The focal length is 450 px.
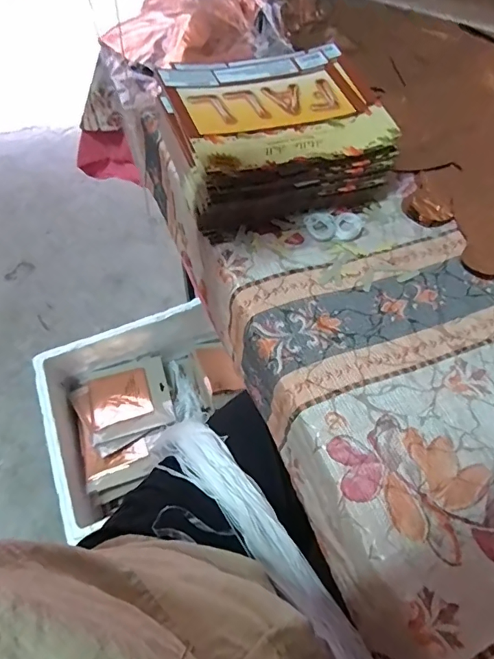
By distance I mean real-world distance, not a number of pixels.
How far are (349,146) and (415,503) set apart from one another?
1.061 feet

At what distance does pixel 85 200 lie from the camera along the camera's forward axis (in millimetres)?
1440

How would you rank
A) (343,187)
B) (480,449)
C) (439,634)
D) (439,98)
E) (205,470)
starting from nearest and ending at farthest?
(439,634) → (480,449) → (343,187) → (205,470) → (439,98)

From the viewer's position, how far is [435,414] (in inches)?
14.34

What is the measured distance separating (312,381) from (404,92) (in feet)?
1.33

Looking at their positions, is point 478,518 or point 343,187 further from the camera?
point 343,187

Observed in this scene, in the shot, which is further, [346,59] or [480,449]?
[346,59]

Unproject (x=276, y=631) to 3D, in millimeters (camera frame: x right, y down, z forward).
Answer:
(21, 212, 316)

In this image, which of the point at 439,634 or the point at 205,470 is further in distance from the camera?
the point at 205,470

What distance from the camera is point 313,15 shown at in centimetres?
57.5

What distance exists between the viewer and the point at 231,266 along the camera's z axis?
42.3 cm

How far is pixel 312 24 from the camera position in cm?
57.0

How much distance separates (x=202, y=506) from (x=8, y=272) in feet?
3.52

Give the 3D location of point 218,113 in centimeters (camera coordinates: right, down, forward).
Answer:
(-2.7, -20.9, 43.5)

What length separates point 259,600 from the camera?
34.6cm

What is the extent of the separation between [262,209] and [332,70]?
0.19 metres

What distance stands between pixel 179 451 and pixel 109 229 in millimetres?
1051

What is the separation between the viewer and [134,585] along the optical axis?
0.29m

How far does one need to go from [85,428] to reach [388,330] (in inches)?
27.26

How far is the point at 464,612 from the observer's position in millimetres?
293

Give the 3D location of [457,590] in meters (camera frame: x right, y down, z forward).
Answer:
(0.140, 0.174, 0.298)

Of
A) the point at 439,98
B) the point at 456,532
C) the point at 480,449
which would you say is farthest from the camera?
the point at 439,98

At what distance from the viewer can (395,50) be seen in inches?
22.54
